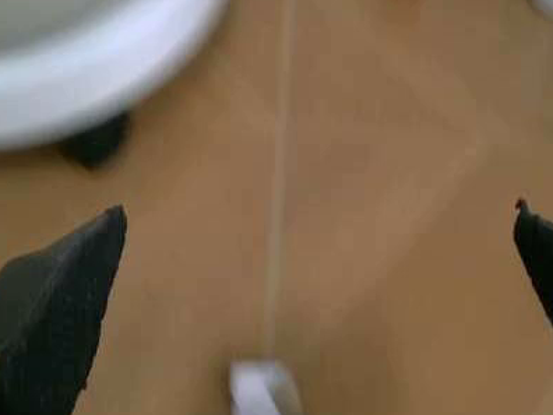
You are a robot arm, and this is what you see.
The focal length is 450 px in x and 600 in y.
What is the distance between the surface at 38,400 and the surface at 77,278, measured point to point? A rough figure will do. 2 centimetres
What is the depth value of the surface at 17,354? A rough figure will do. 7 centimetres
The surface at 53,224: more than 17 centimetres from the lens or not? yep
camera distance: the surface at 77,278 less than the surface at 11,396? nope
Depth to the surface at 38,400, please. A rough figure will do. 8 centimetres
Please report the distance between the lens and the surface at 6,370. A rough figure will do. 7 centimetres
